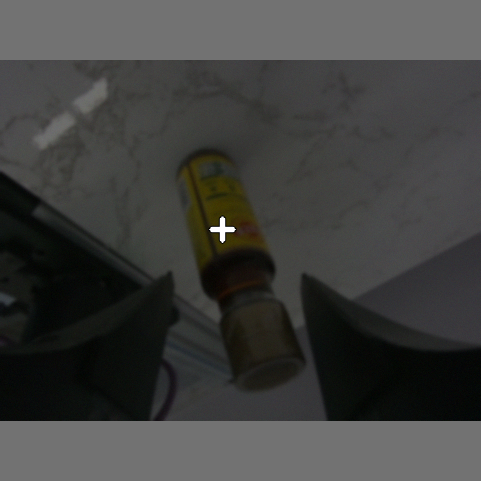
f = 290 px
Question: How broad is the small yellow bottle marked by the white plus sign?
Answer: 35 mm

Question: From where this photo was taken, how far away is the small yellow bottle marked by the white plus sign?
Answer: 143 mm

